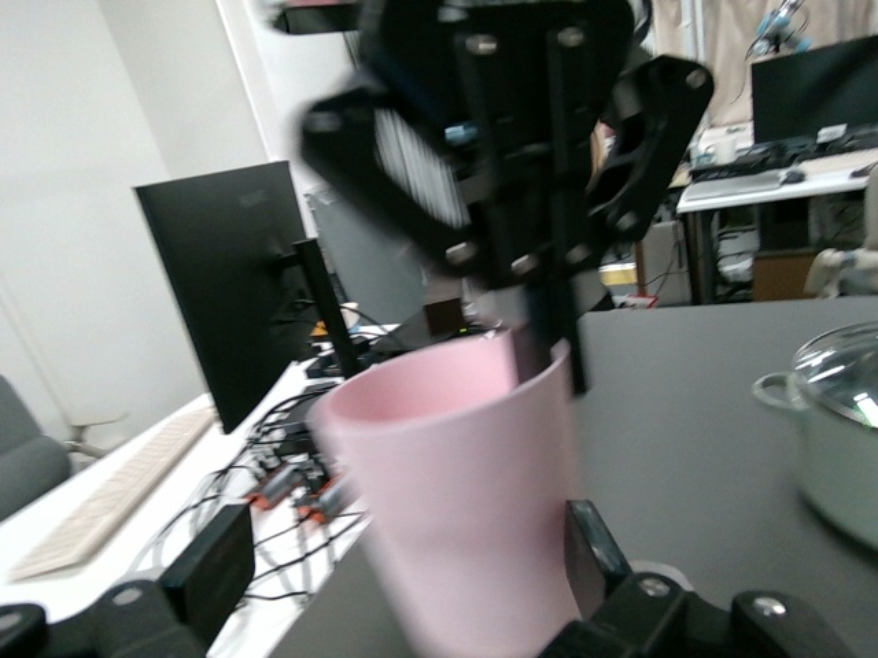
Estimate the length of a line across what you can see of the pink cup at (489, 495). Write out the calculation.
Actual span ≈ 6.4 cm
Opposite edges: (358, 500), (569, 492)
Span in the image = √((569 - 358)² + (500 - 492)²) = 211 px
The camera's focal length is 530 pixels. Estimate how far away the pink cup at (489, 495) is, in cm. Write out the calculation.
Distance = focal length · actual span / span in the image = 530 · 6.4 / 211 = 16.1 cm
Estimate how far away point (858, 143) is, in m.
2.044
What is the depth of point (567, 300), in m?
0.173
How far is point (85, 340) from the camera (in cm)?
203.9
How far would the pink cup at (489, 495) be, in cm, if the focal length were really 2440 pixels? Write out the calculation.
Distance = focal length · actual span / span in the image = 2440 · 6.4 / 211 = 74.0 cm
